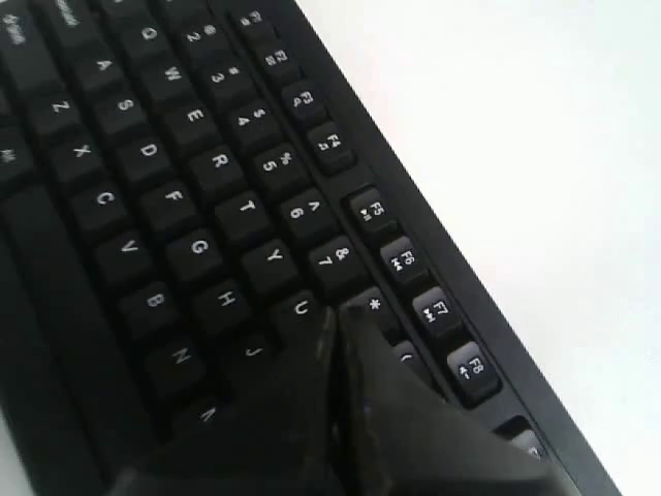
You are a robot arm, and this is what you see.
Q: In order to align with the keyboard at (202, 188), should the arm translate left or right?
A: Left.
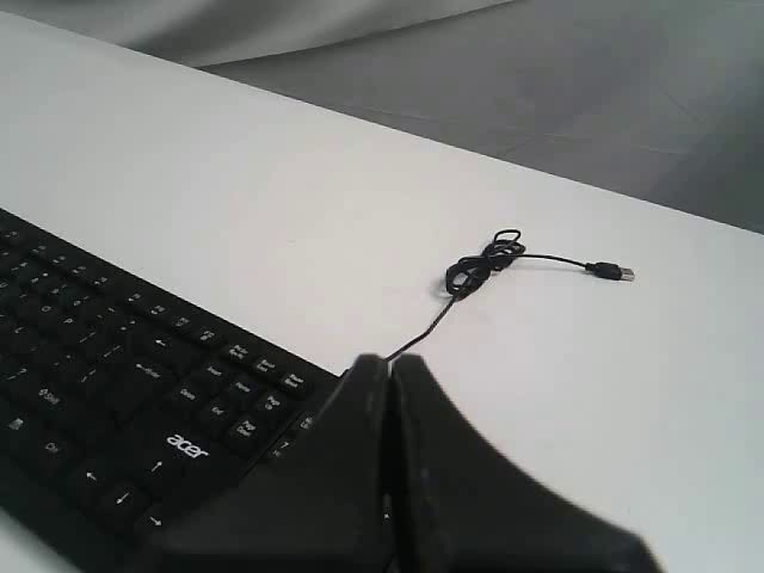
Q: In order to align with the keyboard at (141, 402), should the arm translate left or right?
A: Left.
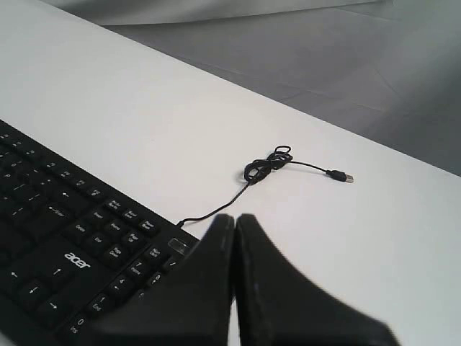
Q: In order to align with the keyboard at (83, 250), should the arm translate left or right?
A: Left.
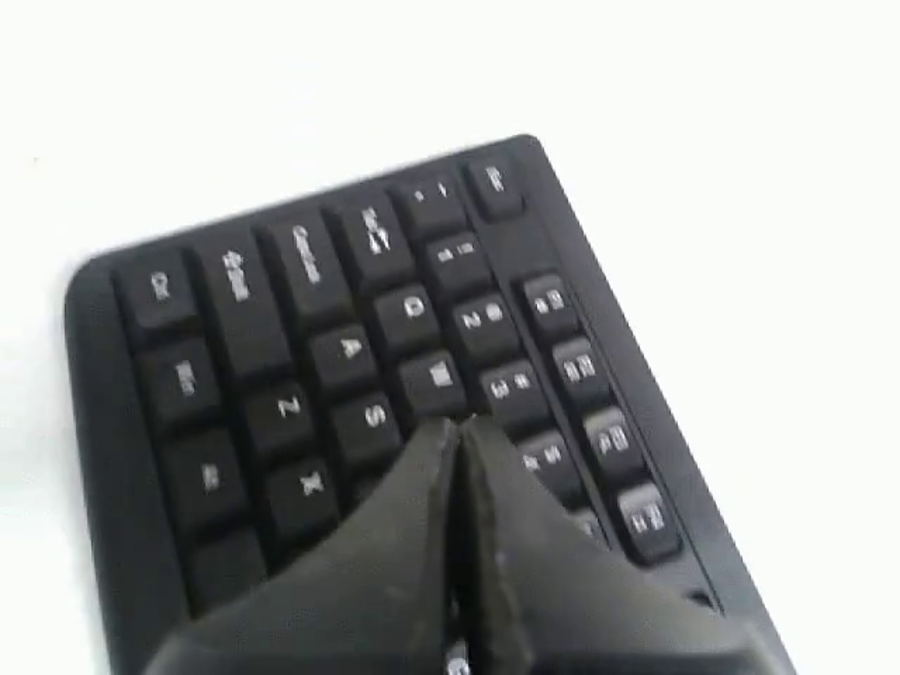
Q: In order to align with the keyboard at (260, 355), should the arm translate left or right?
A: Left.
